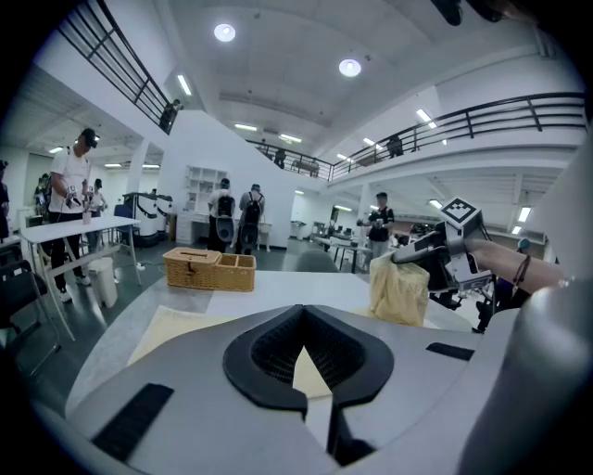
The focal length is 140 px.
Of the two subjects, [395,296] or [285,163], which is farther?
[285,163]

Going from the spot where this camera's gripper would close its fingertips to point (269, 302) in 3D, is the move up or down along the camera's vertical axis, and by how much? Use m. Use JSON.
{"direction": "down", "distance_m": 0.161}

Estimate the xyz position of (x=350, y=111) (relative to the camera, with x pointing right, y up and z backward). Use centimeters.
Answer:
(204.3, 511.6, -445.9)

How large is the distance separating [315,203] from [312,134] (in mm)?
4177

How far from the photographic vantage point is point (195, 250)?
18.24 inches

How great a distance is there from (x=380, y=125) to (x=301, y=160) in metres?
3.519

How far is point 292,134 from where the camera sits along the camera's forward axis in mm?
7076

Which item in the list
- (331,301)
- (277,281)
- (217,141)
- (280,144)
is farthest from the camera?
(280,144)

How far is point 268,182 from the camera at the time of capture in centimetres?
372.8

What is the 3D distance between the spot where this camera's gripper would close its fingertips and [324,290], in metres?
0.499

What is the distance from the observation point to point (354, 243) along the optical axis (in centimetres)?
194.0

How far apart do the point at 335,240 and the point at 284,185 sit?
2658 mm

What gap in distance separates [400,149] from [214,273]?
4.467 meters

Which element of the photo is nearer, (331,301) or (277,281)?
(331,301)

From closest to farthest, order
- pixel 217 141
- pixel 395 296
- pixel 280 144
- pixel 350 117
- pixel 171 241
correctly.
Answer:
pixel 395 296, pixel 171 241, pixel 217 141, pixel 350 117, pixel 280 144

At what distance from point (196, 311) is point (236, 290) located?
0.500 feet

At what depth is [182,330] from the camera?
21.6cm

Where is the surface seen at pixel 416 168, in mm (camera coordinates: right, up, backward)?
(2323, 1368, -2186)

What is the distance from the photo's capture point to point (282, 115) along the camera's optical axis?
562.6cm

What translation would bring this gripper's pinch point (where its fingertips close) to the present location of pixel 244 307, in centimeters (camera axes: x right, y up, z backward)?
(-17.4, -15.6, -26.0)

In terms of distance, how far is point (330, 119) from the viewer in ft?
18.310

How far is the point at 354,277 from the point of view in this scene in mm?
765

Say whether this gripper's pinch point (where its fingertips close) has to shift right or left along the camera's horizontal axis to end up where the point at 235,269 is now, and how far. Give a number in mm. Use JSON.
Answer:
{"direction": "left", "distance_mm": 218}

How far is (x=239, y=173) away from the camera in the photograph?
11.076 ft

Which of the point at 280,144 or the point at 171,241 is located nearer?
the point at 171,241

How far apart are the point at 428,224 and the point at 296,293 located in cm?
321.2

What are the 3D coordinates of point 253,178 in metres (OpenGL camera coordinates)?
(-1.287, 1.570, -3.549)
